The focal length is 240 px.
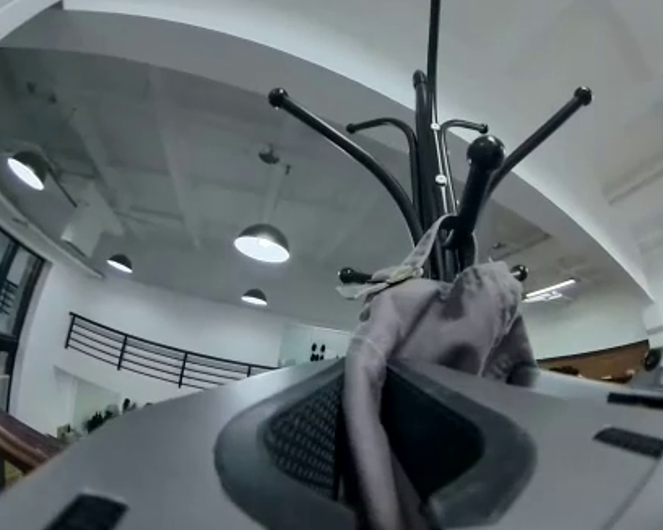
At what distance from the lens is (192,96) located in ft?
6.199

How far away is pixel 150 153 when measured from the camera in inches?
102.17

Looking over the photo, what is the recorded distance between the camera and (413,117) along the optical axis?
841mm

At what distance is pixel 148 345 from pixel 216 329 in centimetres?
157.8

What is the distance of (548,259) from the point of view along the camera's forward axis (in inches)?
143.59

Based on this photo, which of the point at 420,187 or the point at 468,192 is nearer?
the point at 468,192

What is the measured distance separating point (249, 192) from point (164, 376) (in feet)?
15.483

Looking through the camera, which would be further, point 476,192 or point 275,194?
point 275,194

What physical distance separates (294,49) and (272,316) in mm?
5879

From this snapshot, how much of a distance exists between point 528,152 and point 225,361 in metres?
6.281

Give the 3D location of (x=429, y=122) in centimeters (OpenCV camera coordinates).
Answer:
(12.2, -18.1, 26.5)

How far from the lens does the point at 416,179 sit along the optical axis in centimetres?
25.0

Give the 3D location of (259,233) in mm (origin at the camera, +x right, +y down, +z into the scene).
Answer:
(-632, -269, 2110)

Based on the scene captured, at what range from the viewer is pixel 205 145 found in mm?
2453

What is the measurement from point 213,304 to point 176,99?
4533 mm

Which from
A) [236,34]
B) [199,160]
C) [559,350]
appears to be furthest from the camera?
[559,350]

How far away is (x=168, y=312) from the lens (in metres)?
5.072

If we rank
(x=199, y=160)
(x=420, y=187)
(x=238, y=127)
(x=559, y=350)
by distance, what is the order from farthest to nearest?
(x=559, y=350) > (x=199, y=160) > (x=238, y=127) > (x=420, y=187)

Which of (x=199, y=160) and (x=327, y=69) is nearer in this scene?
(x=327, y=69)

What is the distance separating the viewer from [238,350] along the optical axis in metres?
5.525

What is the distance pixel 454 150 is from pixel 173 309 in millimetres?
6064

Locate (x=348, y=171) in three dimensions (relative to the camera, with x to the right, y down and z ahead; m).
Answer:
(0.174, -1.025, 2.564)

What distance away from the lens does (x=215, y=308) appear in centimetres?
552.2
